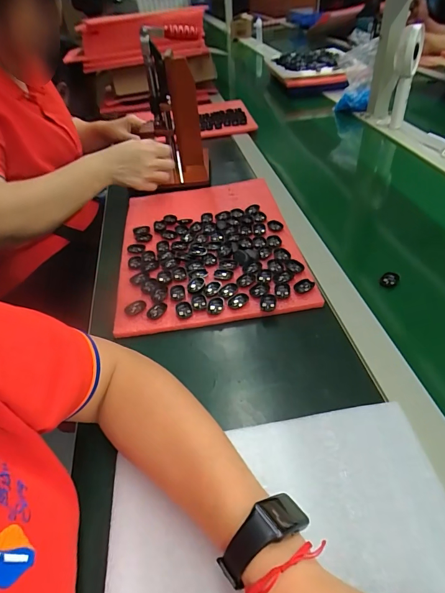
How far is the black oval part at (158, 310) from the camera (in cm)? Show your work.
Endpoints: (149, 318), (165, 303)
Physical size ≈ 2.8 cm
Size in the image = √((165 − 149)² + (318 − 303)²) = 22 px
Focal length ≈ 370 px
Distance from the camera = focal length × physical size / size in the image = 370 × 2.8 / 22 = 47.1 cm
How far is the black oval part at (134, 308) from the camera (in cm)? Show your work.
Endpoints: (125, 313), (146, 303)
Physical size ≈ 2.9 cm
Size in the image = √((146 − 125)² + (313 − 303)²) = 23 px
Distance from the camera = focal length × physical size / size in the image = 370 × 2.9 / 23 = 46.7 cm
